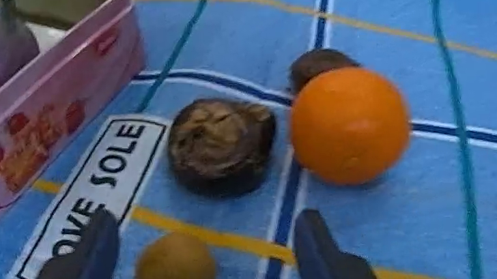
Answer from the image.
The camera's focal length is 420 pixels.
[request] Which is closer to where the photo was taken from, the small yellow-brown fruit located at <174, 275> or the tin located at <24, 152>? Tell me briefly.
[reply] The small yellow-brown fruit is nearer the lens.
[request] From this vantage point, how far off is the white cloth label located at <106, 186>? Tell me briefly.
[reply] It's roughly 16.9 cm from the lens.
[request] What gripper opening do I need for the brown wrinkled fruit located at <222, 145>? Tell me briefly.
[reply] Somewhere near 4.1 cm.
